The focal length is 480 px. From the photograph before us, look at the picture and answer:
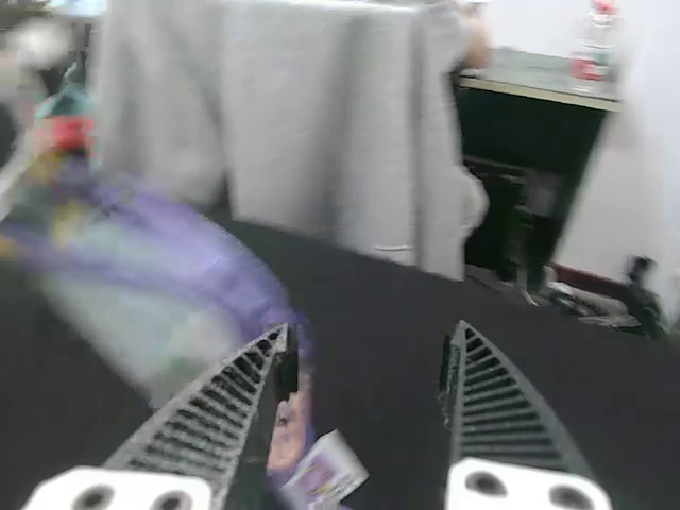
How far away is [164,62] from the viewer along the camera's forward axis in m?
0.77

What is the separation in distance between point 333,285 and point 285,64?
1.298 feet

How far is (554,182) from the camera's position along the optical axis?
1.62m

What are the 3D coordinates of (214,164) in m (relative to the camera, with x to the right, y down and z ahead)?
(-0.213, -0.151, 0.856)

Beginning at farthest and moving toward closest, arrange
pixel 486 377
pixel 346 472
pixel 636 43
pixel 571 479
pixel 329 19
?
pixel 636 43 → pixel 329 19 → pixel 346 472 → pixel 486 377 → pixel 571 479

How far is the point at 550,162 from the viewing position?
1.60 metres

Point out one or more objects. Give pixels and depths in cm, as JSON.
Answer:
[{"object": "dark cabinet", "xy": [532, 181], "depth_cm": 163.5}, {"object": "blurred bottle", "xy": [596, 49], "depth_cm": 143.2}, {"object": "white wall", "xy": [648, 160], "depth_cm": 137.0}, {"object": "grey cloth", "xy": [318, 129], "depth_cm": 72.7}]

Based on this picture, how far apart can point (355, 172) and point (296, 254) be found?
0.30 m

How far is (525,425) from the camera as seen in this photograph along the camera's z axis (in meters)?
0.09

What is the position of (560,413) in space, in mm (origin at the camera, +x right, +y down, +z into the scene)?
(158, 115, 339)

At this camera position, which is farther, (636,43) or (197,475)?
(636,43)

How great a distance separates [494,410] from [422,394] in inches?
10.45

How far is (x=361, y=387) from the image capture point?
1.147 ft

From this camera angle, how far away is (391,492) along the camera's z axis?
28.9 centimetres

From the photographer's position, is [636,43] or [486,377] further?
[636,43]

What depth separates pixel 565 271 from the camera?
5.501 ft

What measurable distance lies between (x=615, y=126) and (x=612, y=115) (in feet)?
0.12

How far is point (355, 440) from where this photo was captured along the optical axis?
31.5cm
